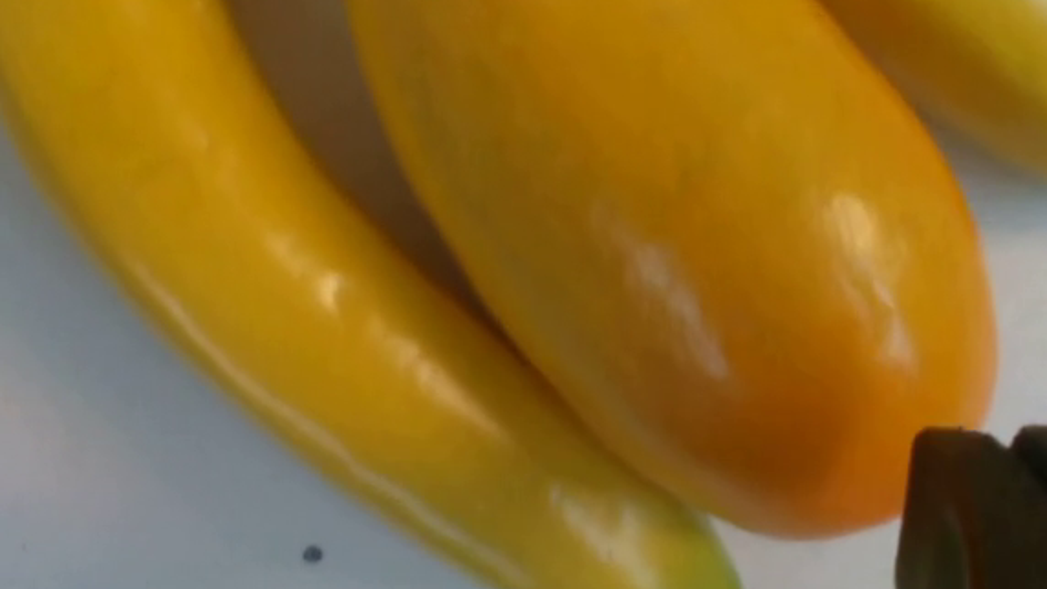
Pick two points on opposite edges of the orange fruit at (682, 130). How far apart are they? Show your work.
Real size ≈ 5.7 cm
Edge pixels: (485, 303), (822, 9)
Size in pixels = √((822 − 485)² + (303 − 9)²) = 447 px
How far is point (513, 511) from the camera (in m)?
0.163
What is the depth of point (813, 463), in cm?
13.3
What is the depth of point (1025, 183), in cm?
19.7
